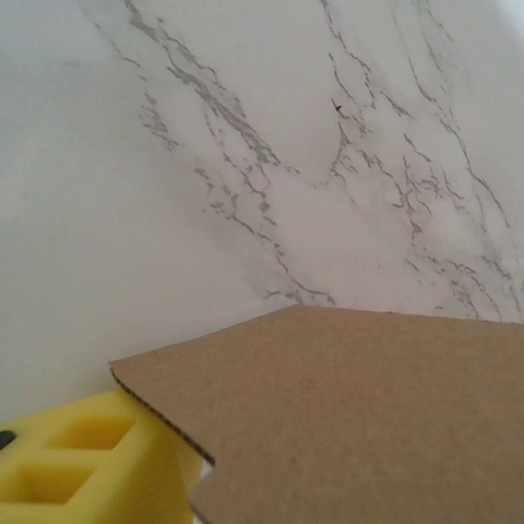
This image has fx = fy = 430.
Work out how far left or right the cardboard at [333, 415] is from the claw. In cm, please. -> right by 0.3 cm
